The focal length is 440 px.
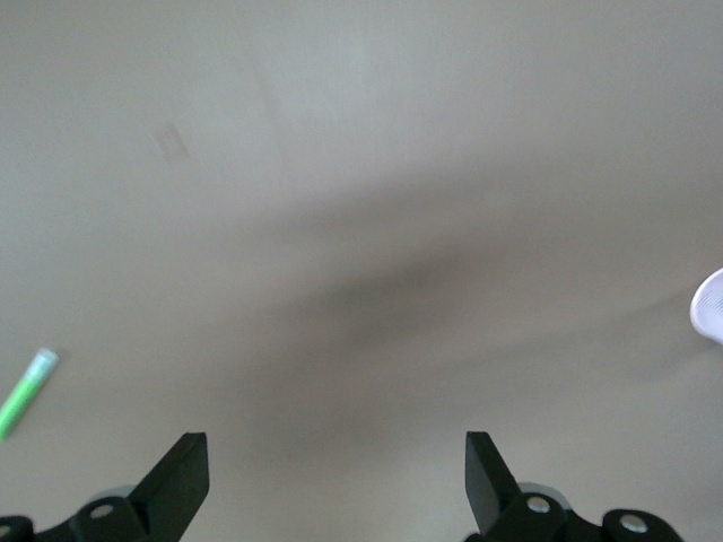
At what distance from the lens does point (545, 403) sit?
1.555ft

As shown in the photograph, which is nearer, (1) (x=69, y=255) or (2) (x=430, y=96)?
(2) (x=430, y=96)

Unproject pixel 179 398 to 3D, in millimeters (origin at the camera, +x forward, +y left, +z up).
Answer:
(457, 195, -128)

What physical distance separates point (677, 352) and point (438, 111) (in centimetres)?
36.0

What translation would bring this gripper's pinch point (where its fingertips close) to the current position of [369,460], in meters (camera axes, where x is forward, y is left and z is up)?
(0.327, -0.016, -0.145)

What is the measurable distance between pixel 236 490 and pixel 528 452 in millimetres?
336

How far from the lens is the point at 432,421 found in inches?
18.77

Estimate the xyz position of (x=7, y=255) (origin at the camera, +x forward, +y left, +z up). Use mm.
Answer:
(402, 332, 19)

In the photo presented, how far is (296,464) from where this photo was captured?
0.49 meters

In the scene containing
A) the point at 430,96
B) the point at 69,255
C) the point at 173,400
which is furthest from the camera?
the point at 173,400

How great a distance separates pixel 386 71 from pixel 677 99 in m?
0.25

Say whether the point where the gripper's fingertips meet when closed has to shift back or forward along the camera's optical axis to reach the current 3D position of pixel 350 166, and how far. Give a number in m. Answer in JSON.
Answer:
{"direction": "forward", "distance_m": 0.221}

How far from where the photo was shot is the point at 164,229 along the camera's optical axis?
0.40 metres

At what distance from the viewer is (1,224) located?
0.39 metres

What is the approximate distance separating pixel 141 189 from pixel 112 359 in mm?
180

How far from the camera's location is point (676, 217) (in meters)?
0.41

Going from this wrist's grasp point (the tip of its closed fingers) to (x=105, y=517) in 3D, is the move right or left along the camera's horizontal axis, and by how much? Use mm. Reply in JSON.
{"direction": "left", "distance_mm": 50}

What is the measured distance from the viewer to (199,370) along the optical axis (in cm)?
44.8

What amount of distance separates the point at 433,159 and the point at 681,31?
0.23 meters

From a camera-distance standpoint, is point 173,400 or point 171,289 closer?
point 171,289

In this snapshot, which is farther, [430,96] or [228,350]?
[228,350]

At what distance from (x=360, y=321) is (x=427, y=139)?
18.2 centimetres

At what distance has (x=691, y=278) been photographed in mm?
433

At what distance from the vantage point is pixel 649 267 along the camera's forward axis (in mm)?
426

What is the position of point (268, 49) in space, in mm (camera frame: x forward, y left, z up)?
(353, 78, 184)

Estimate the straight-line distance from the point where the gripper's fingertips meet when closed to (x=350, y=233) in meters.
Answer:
0.26

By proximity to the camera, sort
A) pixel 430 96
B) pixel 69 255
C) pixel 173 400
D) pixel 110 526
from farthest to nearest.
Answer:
pixel 173 400 > pixel 69 255 > pixel 430 96 > pixel 110 526
